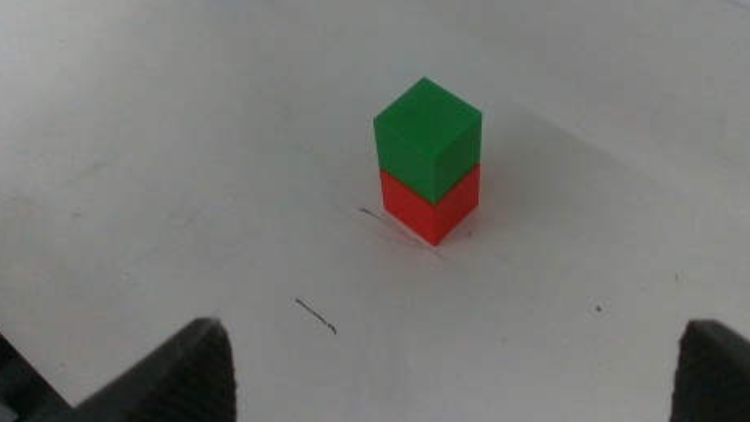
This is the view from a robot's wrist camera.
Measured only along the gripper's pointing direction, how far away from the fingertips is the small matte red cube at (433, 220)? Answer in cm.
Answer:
Approx. 35.7cm.
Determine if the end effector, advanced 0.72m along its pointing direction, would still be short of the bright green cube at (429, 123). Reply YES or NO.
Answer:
NO.
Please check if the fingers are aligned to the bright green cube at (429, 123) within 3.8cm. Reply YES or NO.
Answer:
NO.
